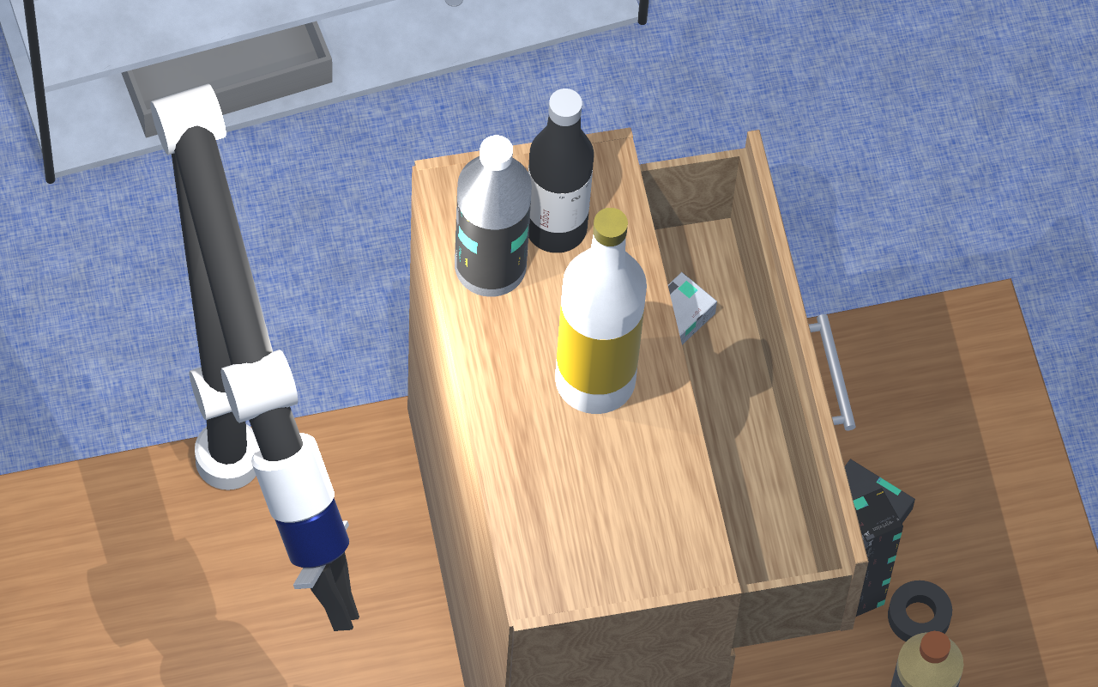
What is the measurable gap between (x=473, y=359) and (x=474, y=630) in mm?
338

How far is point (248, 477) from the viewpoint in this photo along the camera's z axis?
479.5 centimetres

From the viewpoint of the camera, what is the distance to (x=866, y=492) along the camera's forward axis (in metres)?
4.803

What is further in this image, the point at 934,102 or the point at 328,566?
the point at 934,102

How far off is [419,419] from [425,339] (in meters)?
0.226

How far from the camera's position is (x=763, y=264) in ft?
14.522

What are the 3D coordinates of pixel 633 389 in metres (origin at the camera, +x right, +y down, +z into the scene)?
(0.079, 0.043, 4.292)

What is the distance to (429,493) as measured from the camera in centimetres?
476.2

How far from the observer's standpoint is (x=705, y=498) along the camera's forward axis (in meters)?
4.246

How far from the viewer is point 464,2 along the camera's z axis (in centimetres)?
597.8

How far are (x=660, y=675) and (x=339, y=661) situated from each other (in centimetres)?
50.1

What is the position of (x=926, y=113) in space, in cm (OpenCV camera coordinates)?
(49.0, -29.8, 594.1)

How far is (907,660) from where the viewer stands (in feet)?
15.159

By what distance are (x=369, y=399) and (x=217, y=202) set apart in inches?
57.94

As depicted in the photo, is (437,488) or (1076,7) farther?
(1076,7)

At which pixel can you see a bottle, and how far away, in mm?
(928, 662), 4603 mm

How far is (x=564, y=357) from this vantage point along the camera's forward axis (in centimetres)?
422.1

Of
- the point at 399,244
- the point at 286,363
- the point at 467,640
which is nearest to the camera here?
the point at 286,363
